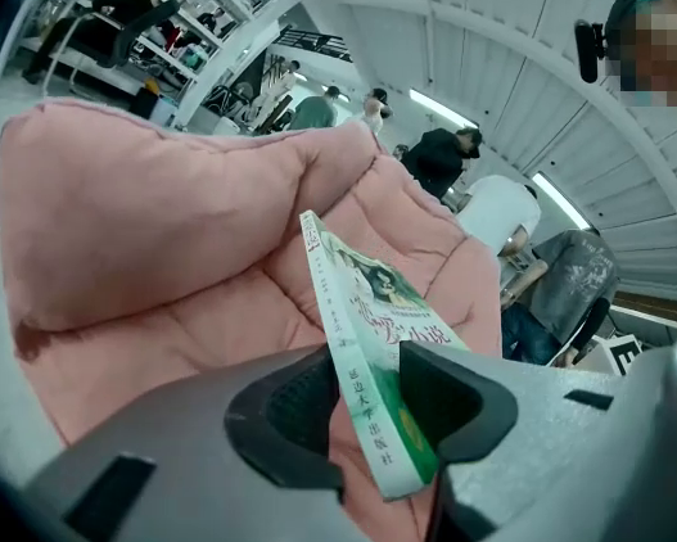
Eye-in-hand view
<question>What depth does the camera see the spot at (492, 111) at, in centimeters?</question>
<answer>163.1</answer>
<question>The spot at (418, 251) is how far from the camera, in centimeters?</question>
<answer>50.5</answer>
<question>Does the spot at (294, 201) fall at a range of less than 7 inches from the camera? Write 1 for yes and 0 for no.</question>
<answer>0</answer>
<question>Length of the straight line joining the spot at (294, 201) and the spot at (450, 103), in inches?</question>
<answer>143.3</answer>
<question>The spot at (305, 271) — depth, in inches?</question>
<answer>16.2</answer>
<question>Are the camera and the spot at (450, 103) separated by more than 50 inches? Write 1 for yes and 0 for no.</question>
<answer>1</answer>
